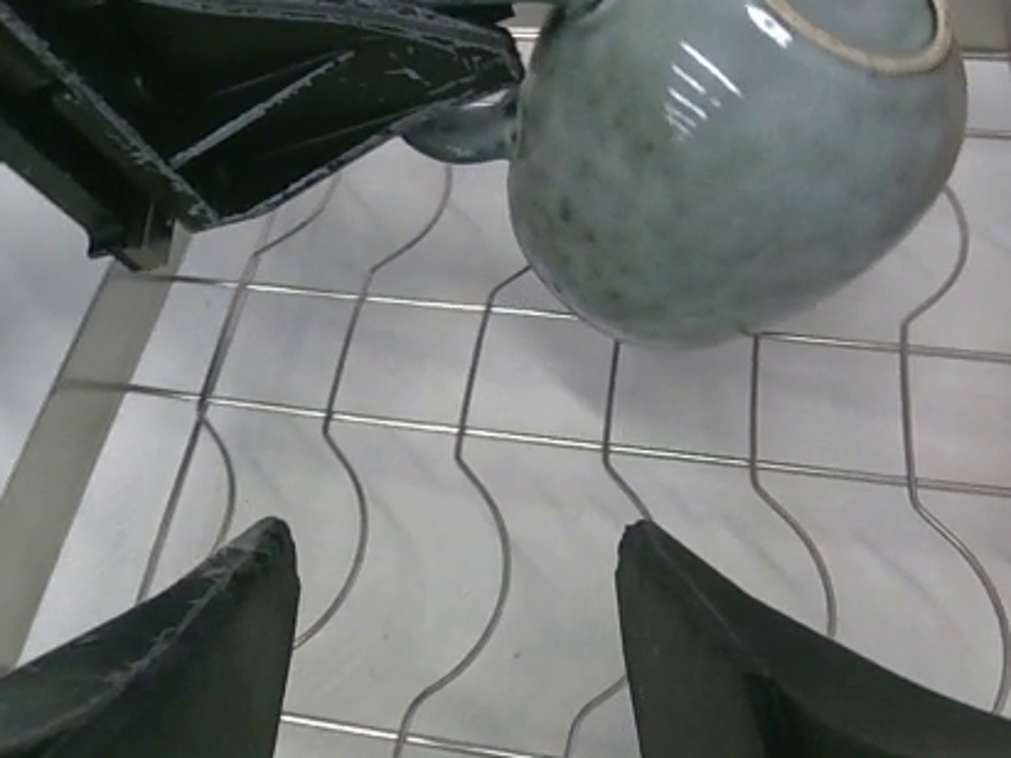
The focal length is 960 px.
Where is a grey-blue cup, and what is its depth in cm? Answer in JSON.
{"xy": [734, 124], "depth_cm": 19.3}
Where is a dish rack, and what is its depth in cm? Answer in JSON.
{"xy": [901, 463], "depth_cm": 29.2}
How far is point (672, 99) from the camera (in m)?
0.20
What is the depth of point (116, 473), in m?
0.32
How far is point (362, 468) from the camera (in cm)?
31.1
